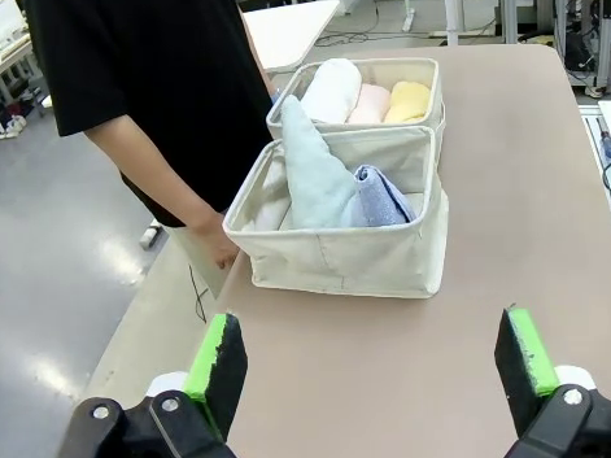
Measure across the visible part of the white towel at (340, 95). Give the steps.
Actual size ≈ 8.9 cm
Edges: (313, 81), (356, 104)
Size in the image = √((356 − 313)² + (104 − 81)²) = 49 px
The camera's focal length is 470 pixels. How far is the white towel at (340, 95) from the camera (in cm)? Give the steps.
Depth = focal length × actual size ÷ size in the image = 470 × 8.9 ÷ 49 = 85.4 cm
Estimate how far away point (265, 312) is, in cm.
64.8
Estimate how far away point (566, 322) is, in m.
0.550
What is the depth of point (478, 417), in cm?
48.3
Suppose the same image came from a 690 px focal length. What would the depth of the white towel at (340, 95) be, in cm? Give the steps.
Depth = focal length × actual size ÷ size in the image = 690 × 8.9 ÷ 49 = 125.3 cm
